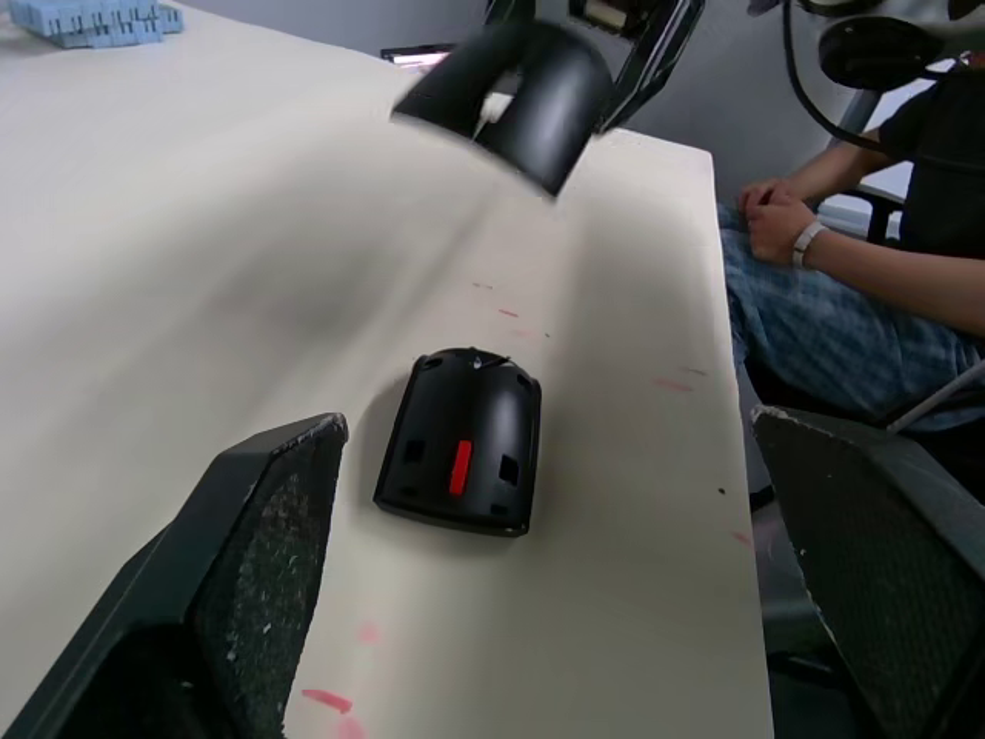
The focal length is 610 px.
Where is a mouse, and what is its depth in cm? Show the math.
Location: (459, 462)
Opposite edges: (394, 426), (538, 451)
Apparent span = sqrt((538 - 394)**2 + (451 - 426)**2) = 146 px
Actual span ~ 5.6 cm
Distance from the camera = focal length * actual span / apparent span = 610 * 5.6 / 146 = 23.4 cm
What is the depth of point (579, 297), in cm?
37.4
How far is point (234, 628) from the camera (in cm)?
6.2
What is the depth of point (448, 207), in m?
0.437
